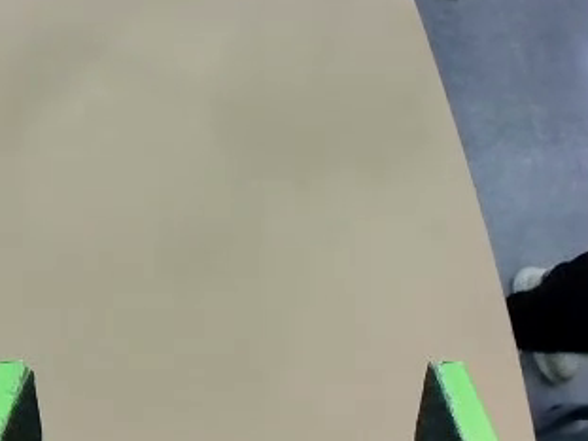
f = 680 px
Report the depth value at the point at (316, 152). Roughly 30.3 inches
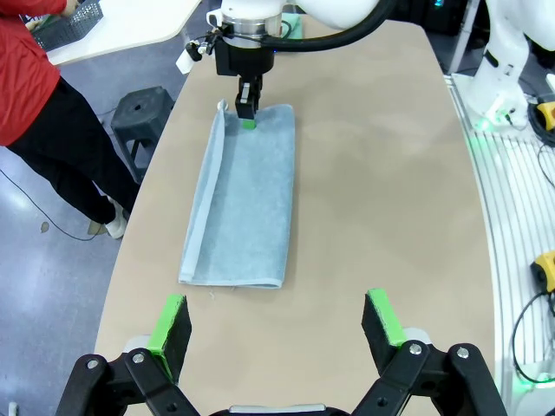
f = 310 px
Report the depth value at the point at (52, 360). Roughly 48.0 inches
